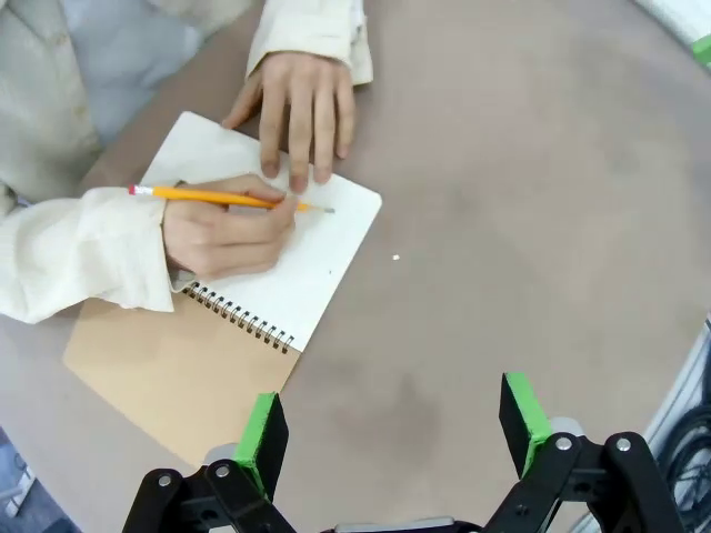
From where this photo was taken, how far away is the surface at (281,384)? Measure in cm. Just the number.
31.1
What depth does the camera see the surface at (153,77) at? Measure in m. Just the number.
0.373
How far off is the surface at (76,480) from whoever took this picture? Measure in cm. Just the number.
30.4
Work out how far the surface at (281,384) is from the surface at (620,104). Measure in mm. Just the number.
428
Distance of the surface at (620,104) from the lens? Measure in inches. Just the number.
13.0
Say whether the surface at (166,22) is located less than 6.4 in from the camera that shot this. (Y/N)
N
